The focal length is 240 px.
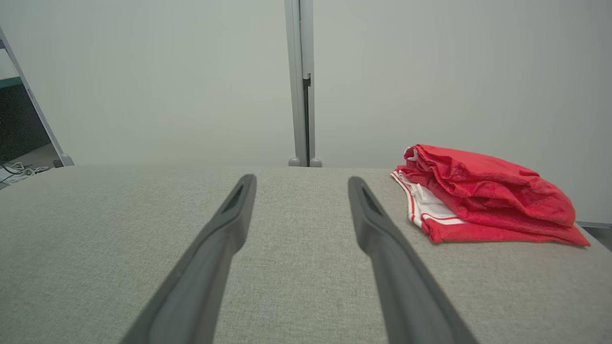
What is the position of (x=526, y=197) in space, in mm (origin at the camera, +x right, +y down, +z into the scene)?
(264, 36, 267)

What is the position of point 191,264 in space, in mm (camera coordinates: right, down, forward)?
(-30, 27, 64)

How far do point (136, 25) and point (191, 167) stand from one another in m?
0.497

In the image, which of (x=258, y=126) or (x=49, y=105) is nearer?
(x=258, y=126)

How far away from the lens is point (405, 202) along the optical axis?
342 millimetres

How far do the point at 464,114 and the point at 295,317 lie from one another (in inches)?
26.30

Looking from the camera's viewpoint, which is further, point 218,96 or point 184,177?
point 218,96

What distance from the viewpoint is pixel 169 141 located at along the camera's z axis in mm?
828

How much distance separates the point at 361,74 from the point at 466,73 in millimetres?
261

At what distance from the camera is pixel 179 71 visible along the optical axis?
70.2 cm

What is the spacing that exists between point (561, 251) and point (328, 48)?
1.918 feet

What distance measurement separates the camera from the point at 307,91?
0.680 metres

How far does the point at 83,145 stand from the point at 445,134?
1.297 meters

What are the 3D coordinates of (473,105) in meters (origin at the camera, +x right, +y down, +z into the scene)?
(0.449, -0.162, 0.610)

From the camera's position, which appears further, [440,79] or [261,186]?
[440,79]

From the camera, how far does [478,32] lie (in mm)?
534

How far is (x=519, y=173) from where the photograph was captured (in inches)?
11.90

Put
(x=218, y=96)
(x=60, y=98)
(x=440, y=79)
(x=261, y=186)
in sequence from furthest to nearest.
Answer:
(x=60, y=98) > (x=218, y=96) > (x=440, y=79) > (x=261, y=186)

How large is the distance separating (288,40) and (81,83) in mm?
740

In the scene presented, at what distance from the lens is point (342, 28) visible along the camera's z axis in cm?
57.9

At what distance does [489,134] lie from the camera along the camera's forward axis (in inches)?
25.04

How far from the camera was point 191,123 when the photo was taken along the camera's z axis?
2.557ft

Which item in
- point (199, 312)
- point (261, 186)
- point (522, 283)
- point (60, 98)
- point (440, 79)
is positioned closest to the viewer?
point (199, 312)
